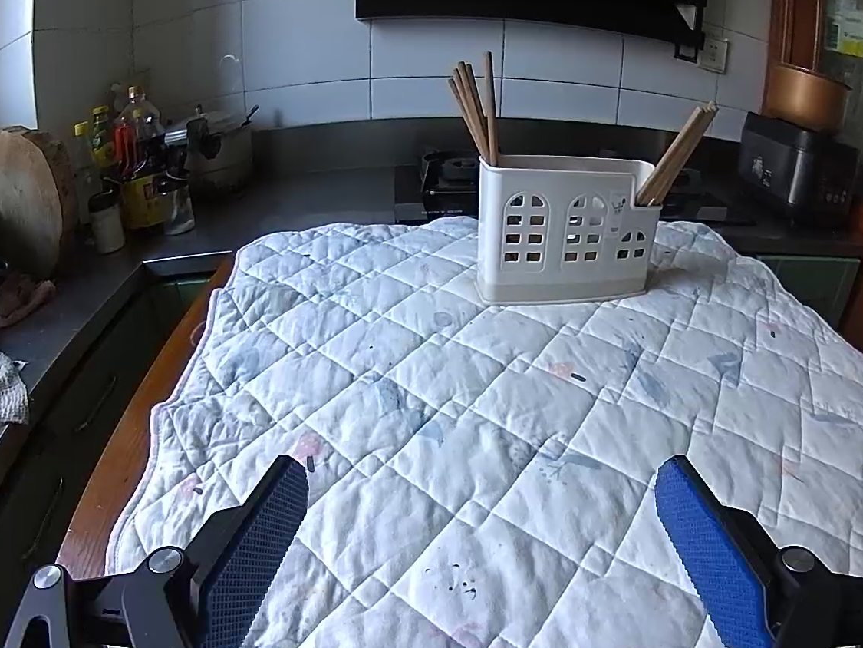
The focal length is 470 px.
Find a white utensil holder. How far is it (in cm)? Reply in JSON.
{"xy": [562, 227], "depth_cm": 45.3}
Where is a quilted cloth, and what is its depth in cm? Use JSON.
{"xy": [482, 636], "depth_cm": 20.2}
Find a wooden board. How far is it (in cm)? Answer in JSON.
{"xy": [120, 470], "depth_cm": 27.4}
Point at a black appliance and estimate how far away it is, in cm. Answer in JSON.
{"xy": [802, 172], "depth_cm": 85.2}
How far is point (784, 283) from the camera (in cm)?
88.3
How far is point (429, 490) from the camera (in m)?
0.285
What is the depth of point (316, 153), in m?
1.073
